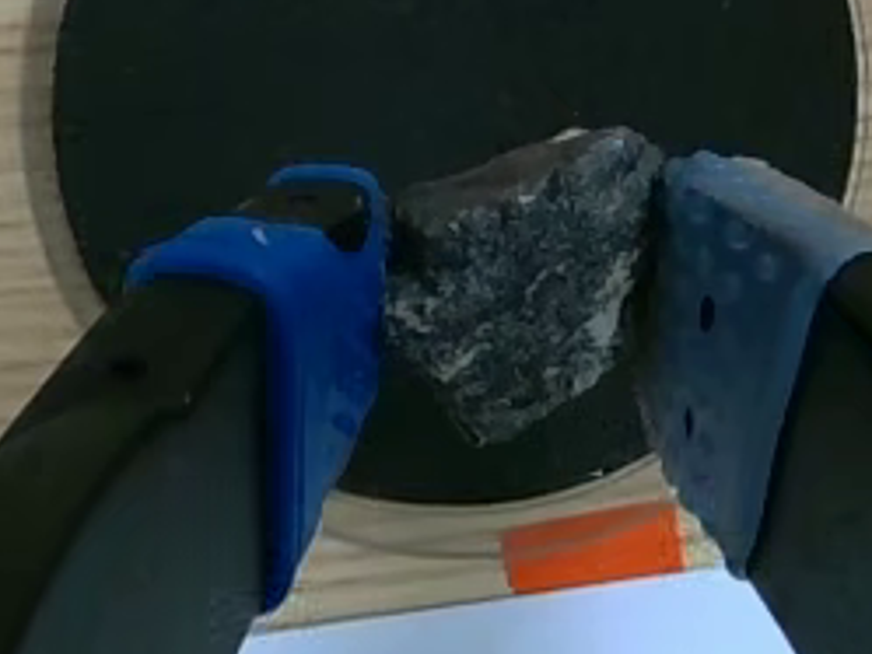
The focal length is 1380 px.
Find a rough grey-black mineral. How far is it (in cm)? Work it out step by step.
Location: (520, 281)
Edges: (507, 437), (531, 145)
Size in pixels = sqrt((531 - 507)^2 + (437 - 145)^2) = 293 px
Physical size: about 2.9 cm
Distance = focal length * physical size / size in pixels = 1380 * 2.9 / 293 = 13.7 cm
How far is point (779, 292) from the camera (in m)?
0.113
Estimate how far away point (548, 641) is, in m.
0.155
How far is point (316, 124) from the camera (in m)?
0.143
